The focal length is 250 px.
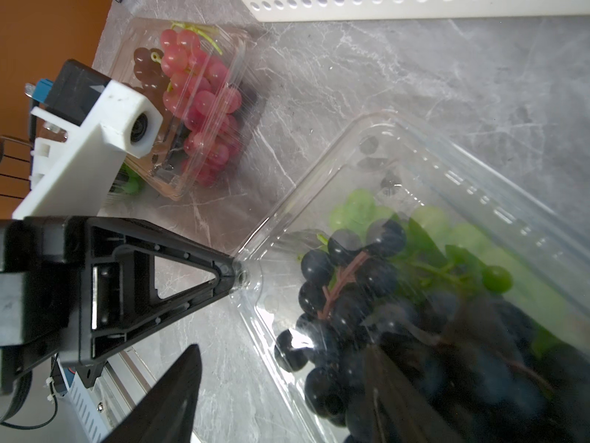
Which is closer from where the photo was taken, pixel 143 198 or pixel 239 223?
pixel 239 223

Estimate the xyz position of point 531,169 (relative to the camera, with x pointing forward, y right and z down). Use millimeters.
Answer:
(145, 130, -27)

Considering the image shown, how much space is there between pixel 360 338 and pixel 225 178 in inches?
7.63

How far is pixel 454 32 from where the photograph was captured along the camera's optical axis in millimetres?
171

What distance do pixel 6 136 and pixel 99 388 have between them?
0.477 m

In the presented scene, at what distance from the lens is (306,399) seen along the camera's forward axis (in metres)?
0.125

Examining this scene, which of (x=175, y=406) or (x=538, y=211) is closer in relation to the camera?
(x=175, y=406)

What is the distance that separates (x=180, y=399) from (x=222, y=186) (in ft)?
0.658

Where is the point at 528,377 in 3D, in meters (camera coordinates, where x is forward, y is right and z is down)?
(0.094, 0.082, 0.051)

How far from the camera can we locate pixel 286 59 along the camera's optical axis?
0.236 m

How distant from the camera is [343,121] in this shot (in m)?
0.200

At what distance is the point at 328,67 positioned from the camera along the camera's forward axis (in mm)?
213

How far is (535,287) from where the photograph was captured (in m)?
0.137

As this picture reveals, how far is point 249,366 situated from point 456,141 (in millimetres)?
218

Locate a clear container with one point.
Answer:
(446, 168)

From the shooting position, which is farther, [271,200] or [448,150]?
[271,200]

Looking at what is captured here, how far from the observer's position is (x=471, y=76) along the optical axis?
0.164 metres

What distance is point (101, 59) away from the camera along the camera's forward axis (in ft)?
1.485
